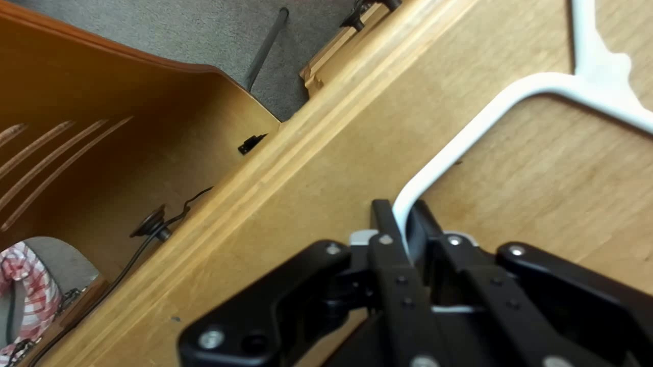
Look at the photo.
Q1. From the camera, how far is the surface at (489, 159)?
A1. 0.166 meters

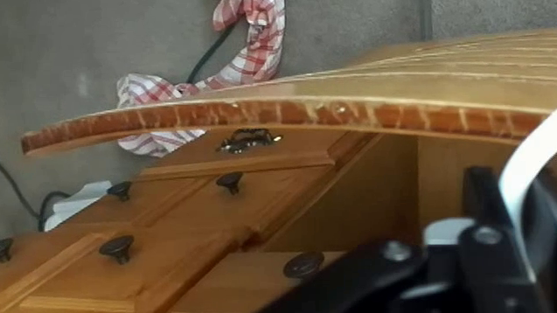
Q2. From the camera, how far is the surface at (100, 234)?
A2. 0.730 meters

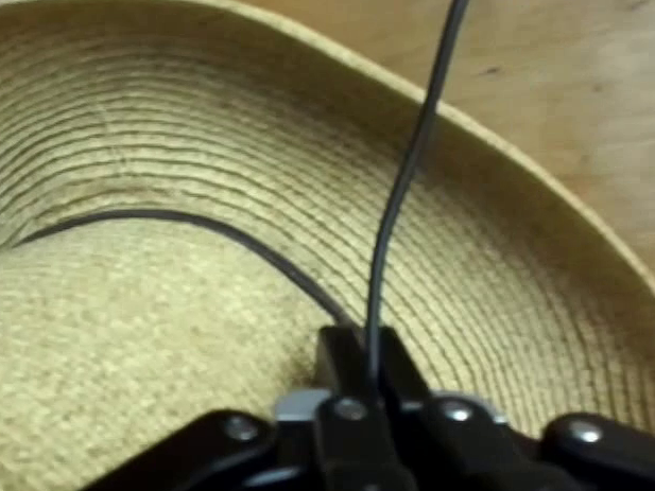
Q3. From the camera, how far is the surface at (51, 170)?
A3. 0.221 meters

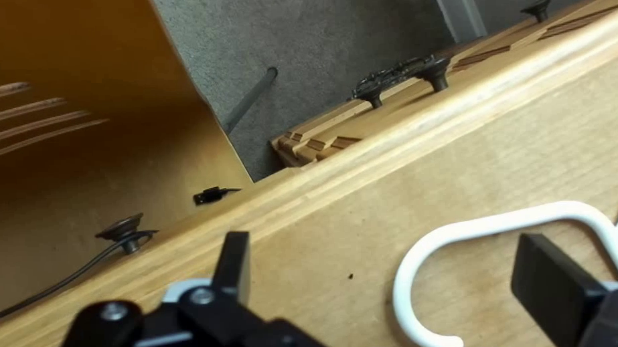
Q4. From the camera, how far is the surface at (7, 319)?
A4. 0.219 meters

